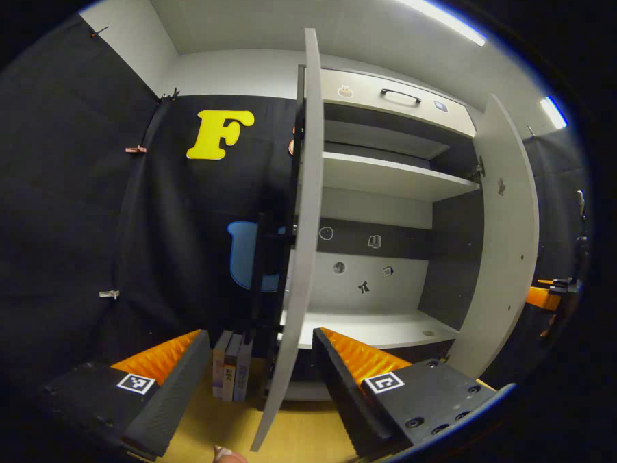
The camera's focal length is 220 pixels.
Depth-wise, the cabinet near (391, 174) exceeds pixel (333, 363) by 42.1 cm.
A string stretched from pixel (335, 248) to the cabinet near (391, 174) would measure 31.2 cm.
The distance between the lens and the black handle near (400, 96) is 44.7 cm.
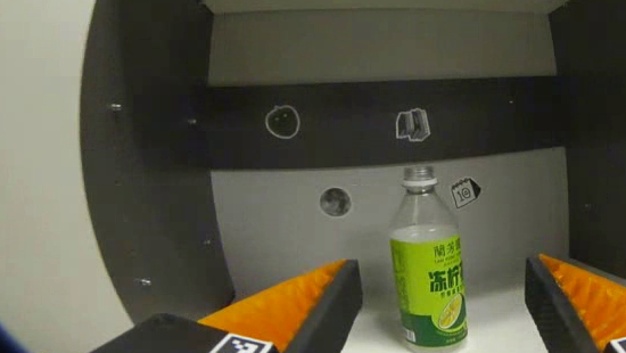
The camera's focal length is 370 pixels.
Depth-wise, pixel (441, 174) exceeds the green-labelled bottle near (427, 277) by 16.1 cm.
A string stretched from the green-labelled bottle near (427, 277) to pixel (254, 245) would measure 26.6 cm.
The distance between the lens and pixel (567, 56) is 38.2 cm.
